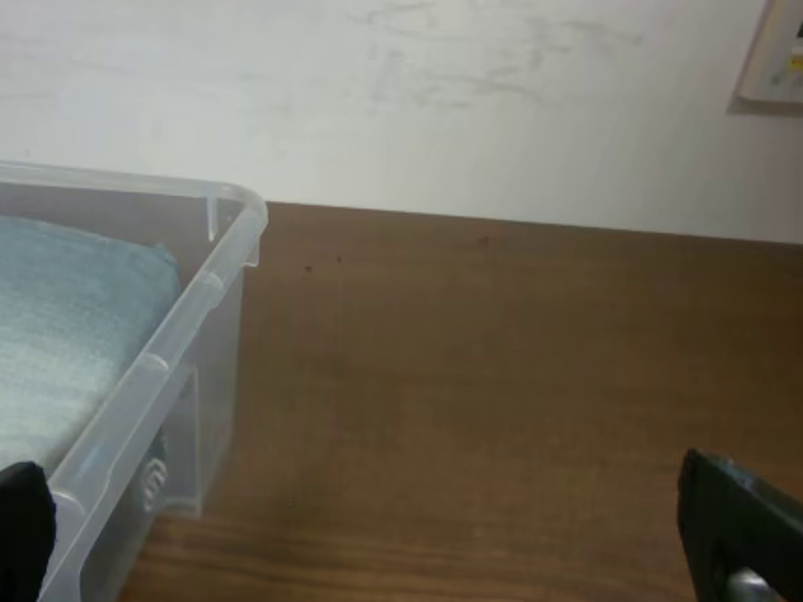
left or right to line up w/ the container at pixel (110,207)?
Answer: Looks like left.
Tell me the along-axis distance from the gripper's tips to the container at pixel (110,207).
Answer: Roughly 0.225 m ahead of the tips.
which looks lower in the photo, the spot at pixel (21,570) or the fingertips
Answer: The spot at pixel (21,570) is lower in the photo.
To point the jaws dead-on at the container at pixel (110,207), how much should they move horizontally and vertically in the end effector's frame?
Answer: You'd move 0.120 m to the left and 0.027 m down.
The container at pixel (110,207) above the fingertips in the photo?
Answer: Yes.
